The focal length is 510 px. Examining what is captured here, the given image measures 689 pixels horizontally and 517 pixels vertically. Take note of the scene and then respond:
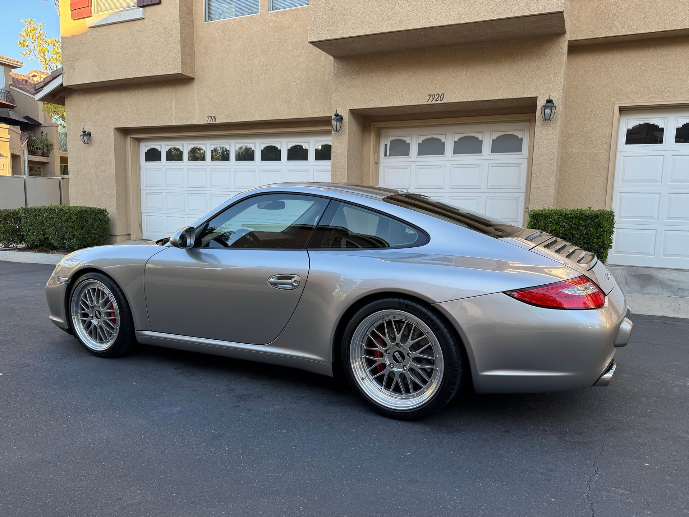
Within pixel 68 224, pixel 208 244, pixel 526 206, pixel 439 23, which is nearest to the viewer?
pixel 208 244

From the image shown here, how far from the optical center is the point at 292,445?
2.81 m

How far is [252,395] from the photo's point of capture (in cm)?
349

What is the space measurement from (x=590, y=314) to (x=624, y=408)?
39.3 inches

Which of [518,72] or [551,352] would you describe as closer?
[551,352]

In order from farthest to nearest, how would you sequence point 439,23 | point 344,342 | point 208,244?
1. point 439,23
2. point 208,244
3. point 344,342

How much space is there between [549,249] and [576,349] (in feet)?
2.37

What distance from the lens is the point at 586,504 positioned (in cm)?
228

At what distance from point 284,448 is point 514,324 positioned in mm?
1418

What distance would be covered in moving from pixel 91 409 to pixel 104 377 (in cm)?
59

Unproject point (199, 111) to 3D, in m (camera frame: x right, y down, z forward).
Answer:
(-3.19, -3.22, 11.16)

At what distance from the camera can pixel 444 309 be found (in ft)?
9.47

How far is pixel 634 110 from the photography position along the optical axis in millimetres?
8606

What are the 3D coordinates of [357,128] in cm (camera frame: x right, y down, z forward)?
(25, -249, 974)

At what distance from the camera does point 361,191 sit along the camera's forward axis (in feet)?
11.8

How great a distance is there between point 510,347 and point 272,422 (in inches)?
58.0

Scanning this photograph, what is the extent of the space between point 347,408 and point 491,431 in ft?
2.95

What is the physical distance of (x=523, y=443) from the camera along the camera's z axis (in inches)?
112

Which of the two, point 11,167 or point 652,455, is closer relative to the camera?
point 652,455

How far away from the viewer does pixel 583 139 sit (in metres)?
8.74

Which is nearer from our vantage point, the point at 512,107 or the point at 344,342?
the point at 344,342

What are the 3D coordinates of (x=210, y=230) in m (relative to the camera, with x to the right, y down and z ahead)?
(-1.02, -0.21, 3.85)

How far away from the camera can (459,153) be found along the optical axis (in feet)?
31.6
